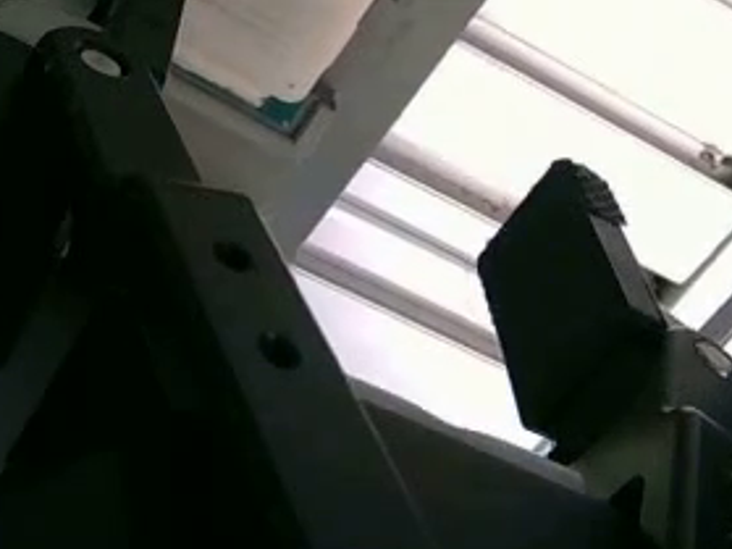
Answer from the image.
Prompt: Quick one: depth of the surface at (384, 72)? No need to be exact.
Response: 250 mm

Prompt: What's the spatial distance between the surface at (436, 51) and the surface at (384, 72)? No need to be exact.
Response: 14 mm

Prompt: Which is nearer to the camera, would you say: the surface at (245, 53) or the surface at (389, 466)?
Response: the surface at (389, 466)

Prompt: What's the z-distance of the surface at (436, 51) from the camera? No need to be exact.
Response: 249 mm

Prompt: Which one is more in the foreground, the surface at (368, 474) or the surface at (615, 17)?
Response: the surface at (368, 474)

Prompt: What's the depth to the surface at (625, 22)? No need to be exact.
Response: 255 mm

Prompt: What distance is there between the surface at (625, 22) and the surface at (389, 466)? No need to be exact.
Response: 203 mm

Prompt: How far are the surface at (368, 474) and the surface at (615, 17) from each other? No need to be exact.
Response: 204 mm

